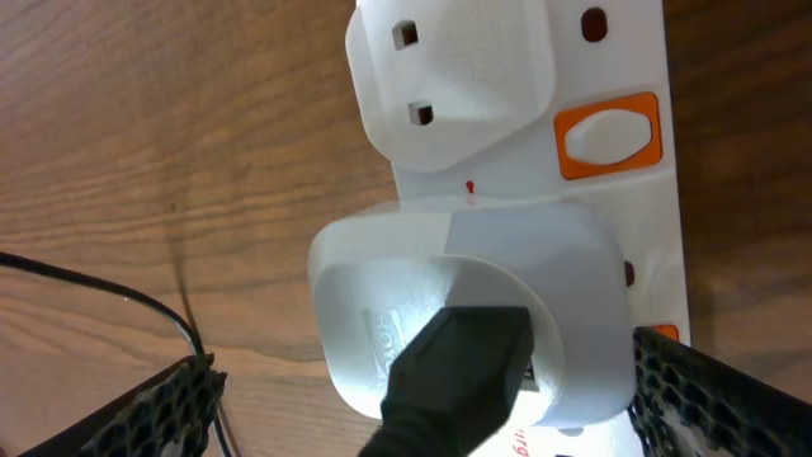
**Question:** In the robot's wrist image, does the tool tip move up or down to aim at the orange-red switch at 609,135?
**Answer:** Up.

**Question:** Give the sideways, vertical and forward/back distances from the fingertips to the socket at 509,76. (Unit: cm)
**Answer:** Right: 2 centimetres, then up: 6 centimetres, then forward: 2 centimetres.

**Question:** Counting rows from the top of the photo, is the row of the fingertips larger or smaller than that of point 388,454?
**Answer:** Smaller.

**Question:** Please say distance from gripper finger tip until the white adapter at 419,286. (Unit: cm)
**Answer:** Approximately 3 centimetres.

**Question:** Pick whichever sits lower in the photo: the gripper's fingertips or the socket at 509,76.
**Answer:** The gripper's fingertips.

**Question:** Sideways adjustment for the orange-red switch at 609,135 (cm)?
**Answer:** Right: 4 centimetres.

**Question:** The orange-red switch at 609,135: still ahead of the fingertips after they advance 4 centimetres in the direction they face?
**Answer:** No.

